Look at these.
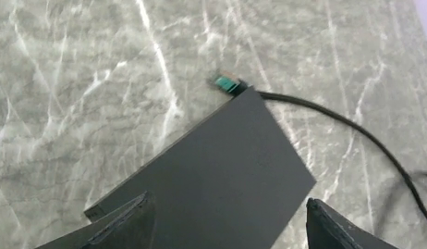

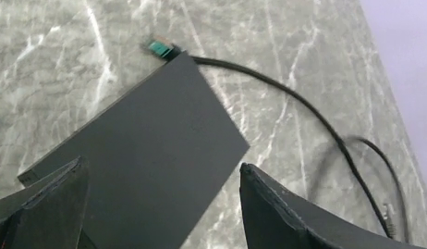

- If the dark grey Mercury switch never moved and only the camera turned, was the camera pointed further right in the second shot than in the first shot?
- Yes.
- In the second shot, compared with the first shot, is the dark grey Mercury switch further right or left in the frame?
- Left.
